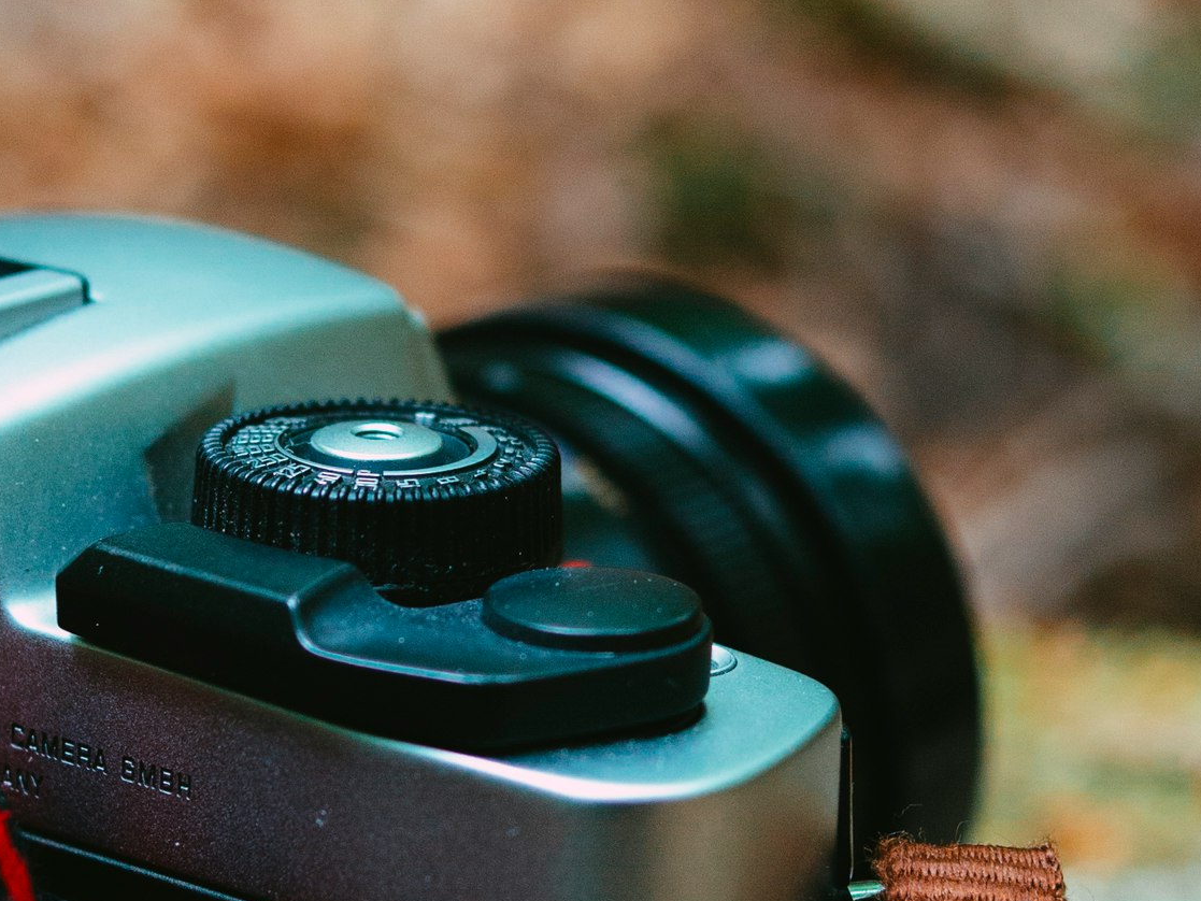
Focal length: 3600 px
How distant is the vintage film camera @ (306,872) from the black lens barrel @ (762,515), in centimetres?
7.4
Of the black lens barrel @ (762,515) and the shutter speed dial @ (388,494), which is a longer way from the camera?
black lens barrel
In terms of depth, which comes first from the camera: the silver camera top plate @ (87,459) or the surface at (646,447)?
silver camera top plate @ (87,459)
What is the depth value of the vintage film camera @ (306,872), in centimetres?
26.1
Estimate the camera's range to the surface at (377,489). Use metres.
0.268
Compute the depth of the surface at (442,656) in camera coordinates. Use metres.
0.254
